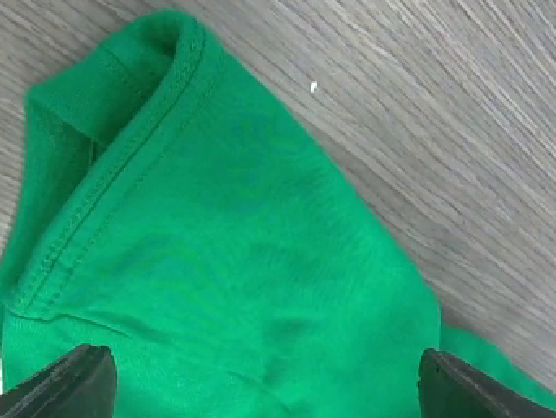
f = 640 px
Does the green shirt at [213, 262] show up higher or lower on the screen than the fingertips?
higher
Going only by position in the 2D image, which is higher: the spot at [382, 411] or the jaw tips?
the jaw tips
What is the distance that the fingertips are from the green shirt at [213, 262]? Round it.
5 cm
